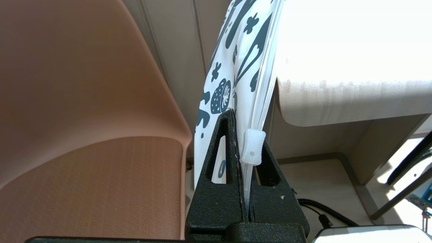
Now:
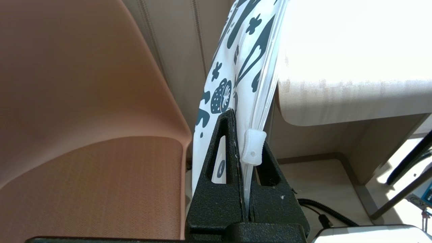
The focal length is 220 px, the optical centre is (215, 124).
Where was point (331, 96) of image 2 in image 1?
[332, 96]
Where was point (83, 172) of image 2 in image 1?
[83, 172]
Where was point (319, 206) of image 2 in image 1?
[319, 206]
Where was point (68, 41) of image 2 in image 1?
[67, 41]
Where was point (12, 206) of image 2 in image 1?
[12, 206]
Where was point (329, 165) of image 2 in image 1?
[329, 165]
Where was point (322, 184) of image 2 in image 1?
[322, 184]
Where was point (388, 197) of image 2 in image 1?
[389, 198]
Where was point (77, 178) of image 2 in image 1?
[77, 178]
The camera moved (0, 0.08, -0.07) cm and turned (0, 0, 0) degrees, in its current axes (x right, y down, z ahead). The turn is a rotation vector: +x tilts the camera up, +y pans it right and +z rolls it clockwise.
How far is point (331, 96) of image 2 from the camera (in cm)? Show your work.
Match in image 1: (332, 96)
Lens distortion: small
Without the rotation = (332, 96) rotated by (0, 0, 0) degrees = (332, 96)
Parallax in x = 332 - 331 = 1 px, too small to triangulate
Depth by eye ≈ 23.8 cm
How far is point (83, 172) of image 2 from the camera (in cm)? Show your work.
Match in image 1: (83, 172)
Lens distortion: small
Without the rotation = (83, 172) rotated by (0, 0, 0) degrees = (83, 172)
Parallax in x = 83 - 83 = 0 px, too small to triangulate
Depth by eye ≈ 57.9 cm
